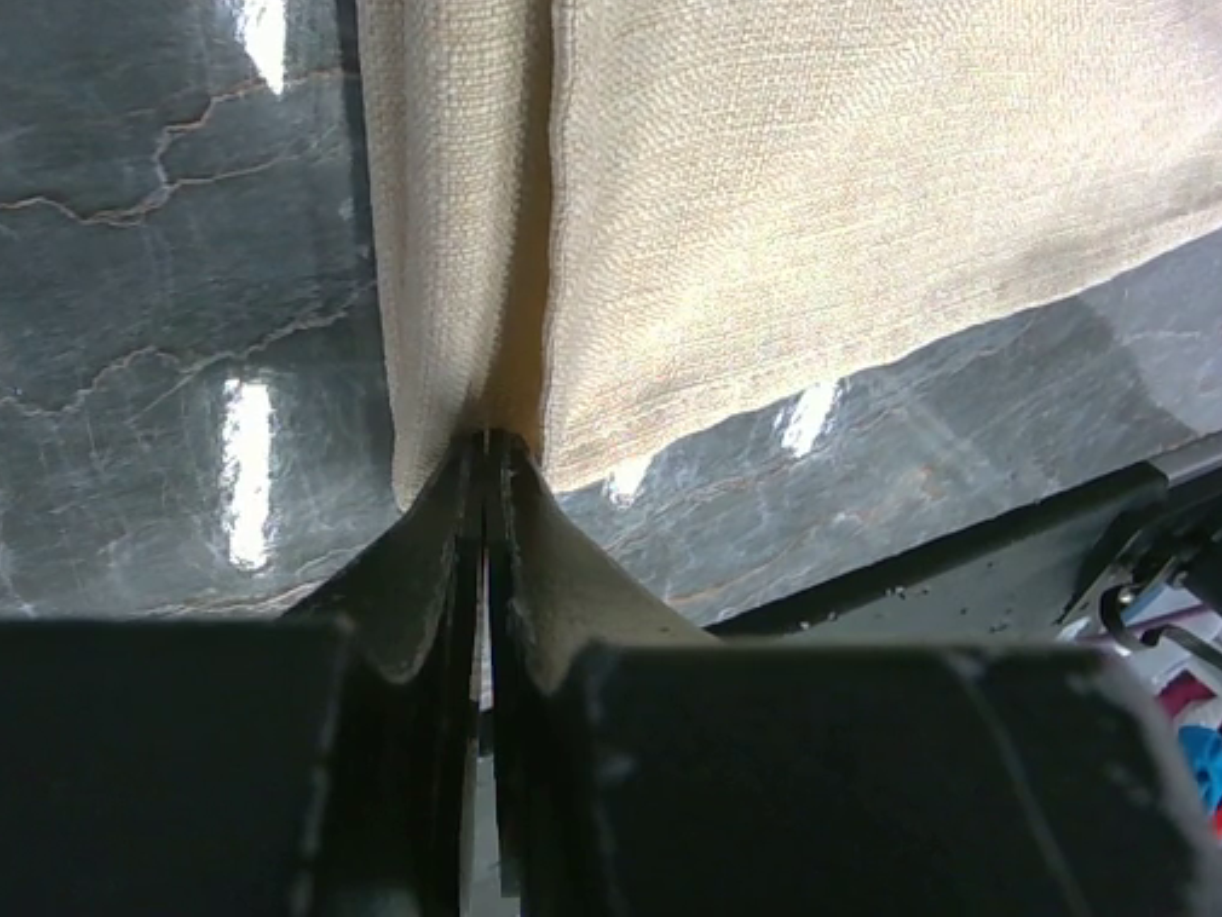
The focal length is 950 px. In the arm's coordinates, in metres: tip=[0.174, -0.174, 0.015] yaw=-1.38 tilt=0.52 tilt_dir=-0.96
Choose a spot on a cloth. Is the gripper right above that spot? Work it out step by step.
Cloth: pixel (780, 71)
Going straight down, the gripper lands at: (459, 424)
Error right in the image: about 0.053 m
Error up in the image: about 0.051 m
Image right, in the arm's axes = (cos(yaw), sin(yaw)) = (cos(-1.38), sin(-1.38)) = (0.190, -0.982)
Image up, in the arm's axes = (-sin(yaw), cos(yaw)) = (0.982, 0.190)
Move = error right * image right + error up * image up = 0.053 * (0.190, -0.982) + 0.051 * (0.982, 0.190) = (0.060, -0.042) m
Goal = tip + move = (0.174, -0.174) + (0.060, -0.042) = (0.234, -0.216) m
Length of the move = sqrt(0.060^2 + (-0.042)^2) = 0.073 m
Lined up (within 0.02 m)? 0.073 >= 0.02, so no
